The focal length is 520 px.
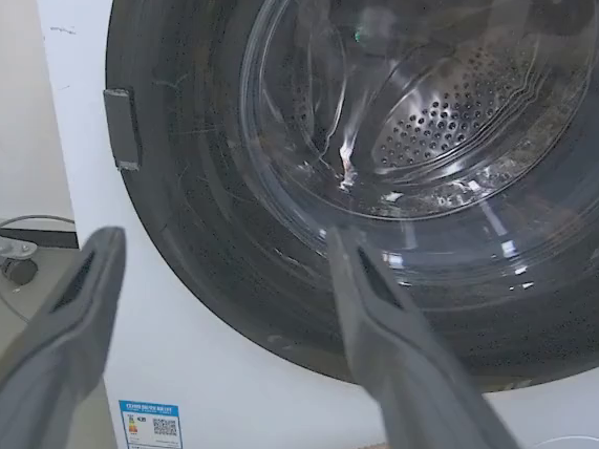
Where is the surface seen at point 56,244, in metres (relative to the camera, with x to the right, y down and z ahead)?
(-0.529, 0.046, 1.061)

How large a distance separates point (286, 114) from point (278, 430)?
1.125 ft

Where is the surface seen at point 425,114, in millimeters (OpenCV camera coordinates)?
(104, -92, 444)

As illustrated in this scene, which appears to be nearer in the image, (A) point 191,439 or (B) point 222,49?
(B) point 222,49

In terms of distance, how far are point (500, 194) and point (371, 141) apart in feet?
0.400

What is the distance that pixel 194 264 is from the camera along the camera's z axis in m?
0.429

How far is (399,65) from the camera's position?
1.383 ft

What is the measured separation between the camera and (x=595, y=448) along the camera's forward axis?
0.556m

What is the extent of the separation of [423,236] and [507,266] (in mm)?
74

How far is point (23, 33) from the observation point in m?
0.870

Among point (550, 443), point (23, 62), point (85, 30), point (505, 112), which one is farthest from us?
point (23, 62)

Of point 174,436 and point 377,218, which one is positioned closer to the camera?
point 377,218

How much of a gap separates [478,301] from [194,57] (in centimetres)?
30.1

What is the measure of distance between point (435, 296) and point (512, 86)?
182 mm

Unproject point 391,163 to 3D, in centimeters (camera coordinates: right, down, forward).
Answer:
(7.9, -5.4, 46.4)

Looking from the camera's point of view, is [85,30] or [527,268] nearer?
[85,30]

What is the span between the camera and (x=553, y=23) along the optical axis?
0.393 metres

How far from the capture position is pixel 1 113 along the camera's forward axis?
37.03 inches

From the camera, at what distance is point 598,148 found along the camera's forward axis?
43.1 centimetres

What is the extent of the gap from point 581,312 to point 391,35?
265 millimetres

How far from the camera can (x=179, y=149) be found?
0.386m

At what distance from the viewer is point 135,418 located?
0.567m

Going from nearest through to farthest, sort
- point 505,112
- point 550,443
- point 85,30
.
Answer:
point 85,30 < point 505,112 < point 550,443
